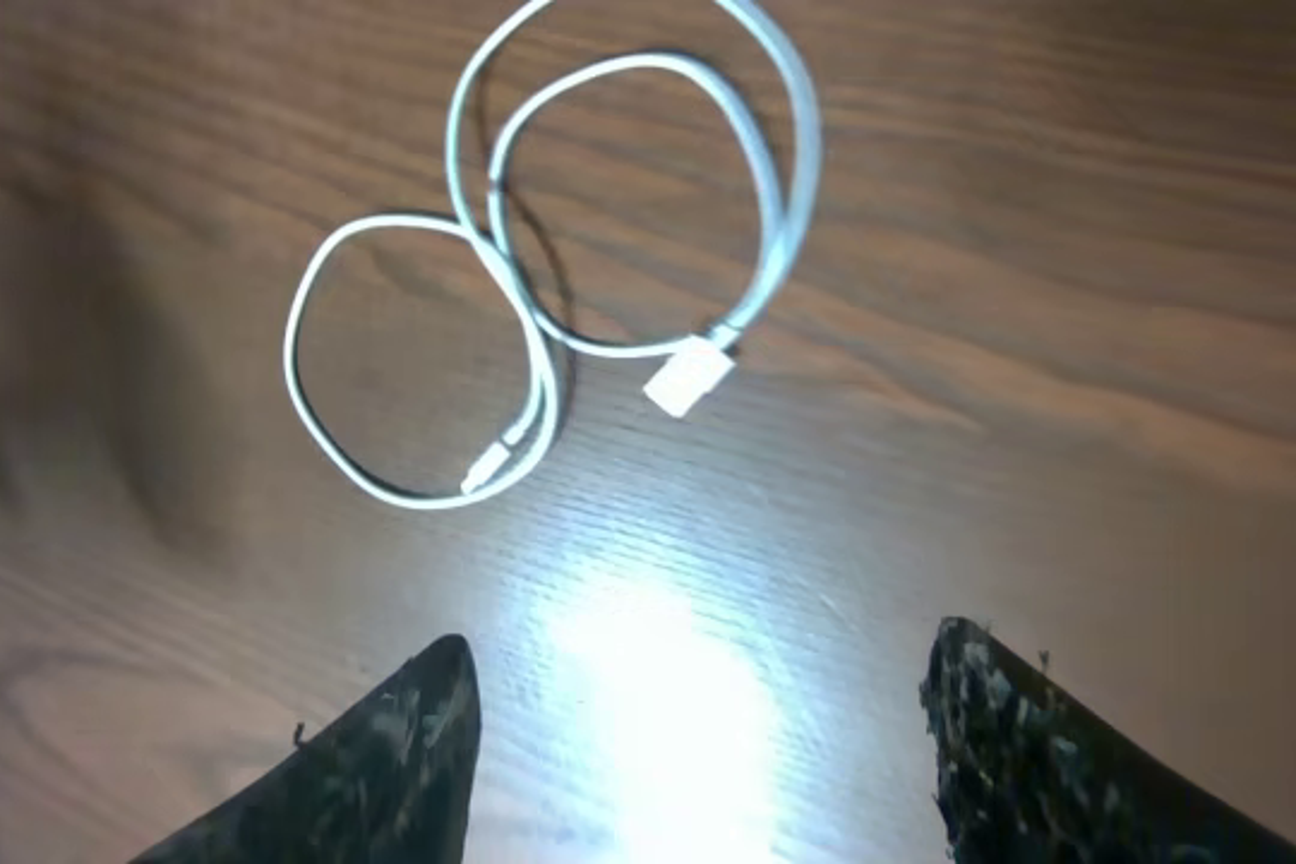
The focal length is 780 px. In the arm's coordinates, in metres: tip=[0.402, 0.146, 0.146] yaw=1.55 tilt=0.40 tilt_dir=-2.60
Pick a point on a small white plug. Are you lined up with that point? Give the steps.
Small white plug: pixel (699, 363)
Where the gripper would land: (795, 494)
Offset right in the picture ~ -0.032 m
Offset up in the picture ~ 0.041 m
Picture right, in the arm's axes = (cos(yaw), sin(yaw)) = (cos(1.55), sin(1.55)) = (0.021, 1.000)
Picture up, in the arm's axes = (-sin(yaw), cos(yaw)) = (-1.000, 0.021)
Move = offset right * picture right + offset up * picture up = -0.032 * (0.021, 1.000) + 0.041 * (-1.000, 0.021) = (-0.042, -0.031) m
Goal = tip + move = (0.402, 0.146) + (-0.042, -0.031) = (0.360, 0.115) m
Distance to move = sqrt((-0.042)**2 + (-0.031)**2) = 0.052 m
Lined up (within 0.02 m)? 0.052 >= 0.02, so no
